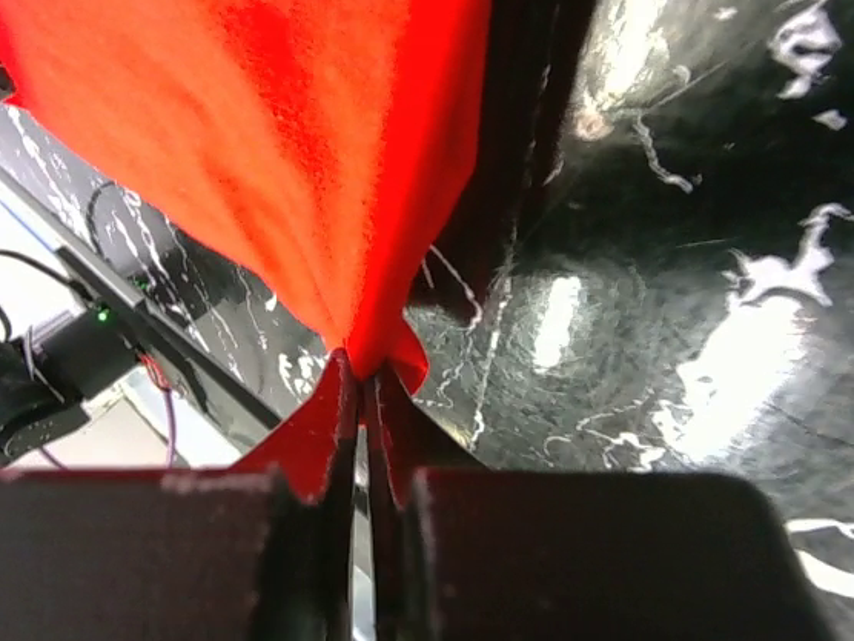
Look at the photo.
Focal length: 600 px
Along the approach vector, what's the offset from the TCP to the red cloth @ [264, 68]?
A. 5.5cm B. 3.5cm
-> B.
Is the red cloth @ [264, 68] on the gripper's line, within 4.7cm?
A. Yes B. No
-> B.
